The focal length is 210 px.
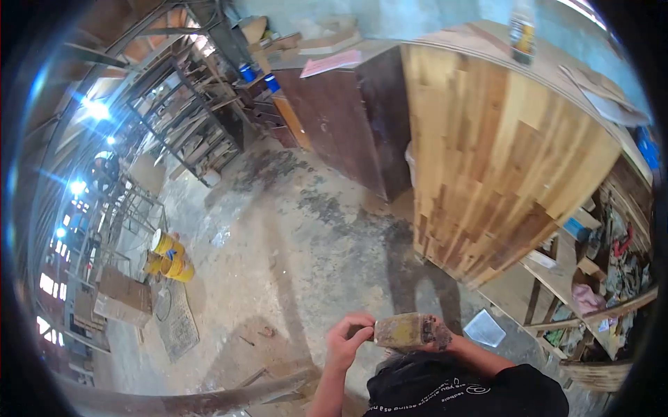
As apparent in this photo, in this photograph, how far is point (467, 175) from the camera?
0.552m

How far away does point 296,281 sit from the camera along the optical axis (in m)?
1.780

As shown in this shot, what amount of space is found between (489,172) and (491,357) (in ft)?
1.526

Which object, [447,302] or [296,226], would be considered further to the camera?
[296,226]

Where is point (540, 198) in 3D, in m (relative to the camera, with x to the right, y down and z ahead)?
(0.510, -0.052, 0.361)

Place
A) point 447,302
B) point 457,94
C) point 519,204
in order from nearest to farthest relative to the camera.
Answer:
point 457,94 → point 519,204 → point 447,302

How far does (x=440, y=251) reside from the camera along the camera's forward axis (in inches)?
45.42

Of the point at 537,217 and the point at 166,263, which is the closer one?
the point at 537,217

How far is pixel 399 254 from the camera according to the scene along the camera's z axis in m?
1.632

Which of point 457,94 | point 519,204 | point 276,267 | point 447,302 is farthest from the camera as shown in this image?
point 276,267

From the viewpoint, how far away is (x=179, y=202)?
330.8cm

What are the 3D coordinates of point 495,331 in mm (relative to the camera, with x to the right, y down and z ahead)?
(1087, 790, 1043)

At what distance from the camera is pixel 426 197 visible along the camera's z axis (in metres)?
0.806

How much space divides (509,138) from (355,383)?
172.0 centimetres

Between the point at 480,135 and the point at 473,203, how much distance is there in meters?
0.278

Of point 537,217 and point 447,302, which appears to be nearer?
point 537,217

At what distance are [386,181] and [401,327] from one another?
1.394m

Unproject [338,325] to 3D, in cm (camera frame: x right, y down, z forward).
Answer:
(-0.3, 19.5, 35.5)

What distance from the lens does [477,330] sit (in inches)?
44.97

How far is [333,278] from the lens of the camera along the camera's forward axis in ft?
5.573

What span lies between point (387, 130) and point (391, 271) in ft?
3.342

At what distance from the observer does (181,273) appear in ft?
6.996

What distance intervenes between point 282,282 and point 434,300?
4.273 ft
